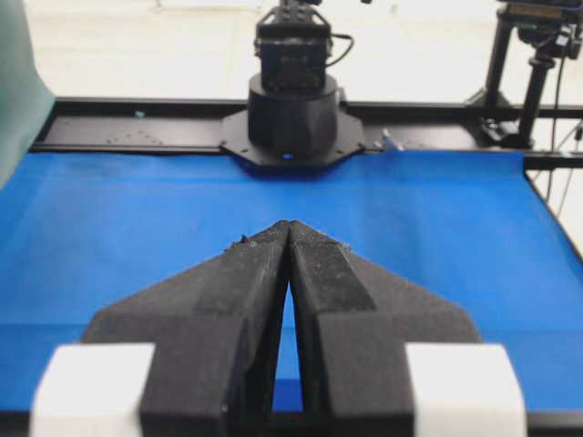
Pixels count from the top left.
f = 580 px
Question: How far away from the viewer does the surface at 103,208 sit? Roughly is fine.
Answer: 707 mm

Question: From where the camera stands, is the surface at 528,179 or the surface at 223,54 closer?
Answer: the surface at 528,179

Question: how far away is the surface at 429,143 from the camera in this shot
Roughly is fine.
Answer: 862 mm

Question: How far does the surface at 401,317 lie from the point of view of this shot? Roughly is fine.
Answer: 89 mm

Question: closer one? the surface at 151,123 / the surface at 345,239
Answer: the surface at 345,239

